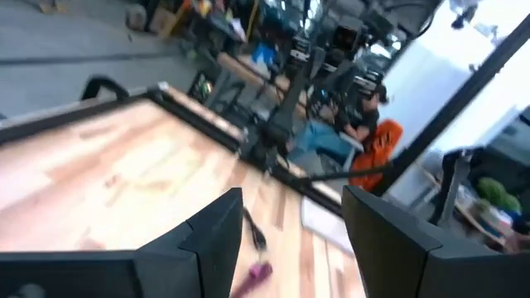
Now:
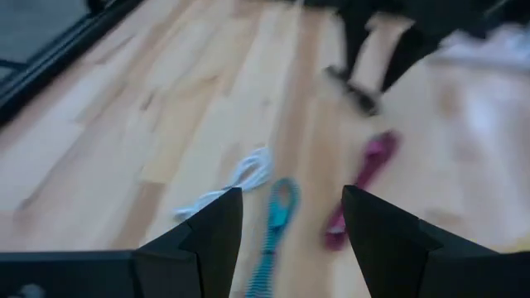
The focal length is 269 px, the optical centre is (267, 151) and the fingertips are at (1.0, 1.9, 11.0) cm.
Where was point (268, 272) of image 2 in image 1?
out of view
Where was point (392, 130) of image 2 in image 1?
[268, 261]
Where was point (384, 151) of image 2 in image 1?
[261, 274]
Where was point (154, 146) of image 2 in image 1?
[106, 217]
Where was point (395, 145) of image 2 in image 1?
[268, 271]
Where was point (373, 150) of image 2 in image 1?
[255, 271]
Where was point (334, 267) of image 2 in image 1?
out of view
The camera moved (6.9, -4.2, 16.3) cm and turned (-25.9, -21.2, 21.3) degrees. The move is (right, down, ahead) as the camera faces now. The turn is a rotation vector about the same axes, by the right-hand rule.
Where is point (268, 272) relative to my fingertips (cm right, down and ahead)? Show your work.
Match in image 1: out of view, so can't triangulate
Depth ≈ 23.7 cm
Right of the camera = (x - centre x) * depth / focal length = (268 - 267) * 23.7 / 269 = 0.1 cm
Down from the camera = (y - centre y) * depth / focal length = (272 - 151) * 23.7 / 269 = 10.7 cm
From the fingertips = (right, down, depth) - fingertips = (0.1, 10.7, 23.7) - (1.0, 1.9, 11.0) = (-0.9, 8.8, 12.7) cm
Is that point where the fingertips would close? no
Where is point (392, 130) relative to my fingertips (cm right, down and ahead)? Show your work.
Match in image 1: (268, 261)
Lens distortion: small, but there's too little parallax to triangulate reliably
Depth ≈ 31.9 cm
Right of the camera = (x - centre x) * depth / focal length = (392 - 267) * 31.9 / 269 = 14.8 cm
Down from the camera = (y - centre y) * depth / focal length = (130 - 151) * 31.9 / 269 = -2.5 cm
From the fingertips = (right, down, depth) - fingertips = (14.8, -2.5, 31.9) - (1.0, 1.9, 11.0) = (13.8, -4.4, 20.9) cm
Is that point where the fingertips would close? no
